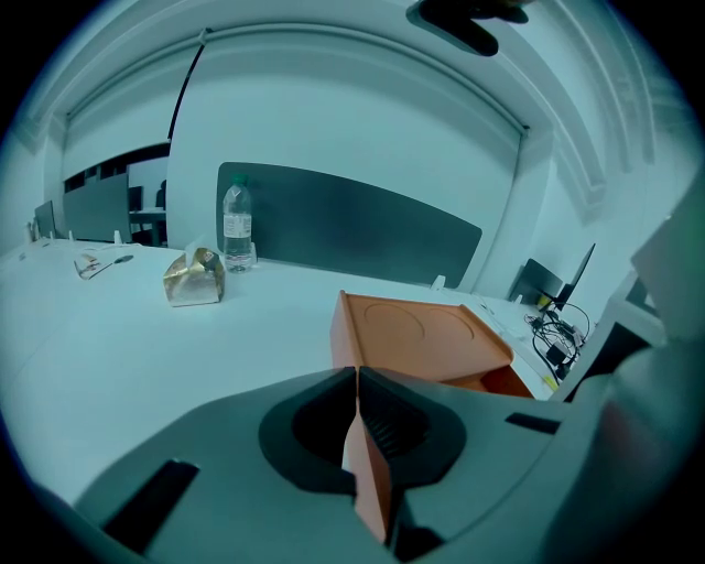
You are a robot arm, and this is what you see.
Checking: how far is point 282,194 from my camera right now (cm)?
About 37.1 cm.

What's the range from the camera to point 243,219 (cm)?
About 32.4 cm.

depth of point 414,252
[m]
About 0.499 m.

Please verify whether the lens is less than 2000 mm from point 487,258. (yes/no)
Yes.

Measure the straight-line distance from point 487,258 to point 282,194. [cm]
About 111.7 cm.

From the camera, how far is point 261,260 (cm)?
About 44.9 cm.

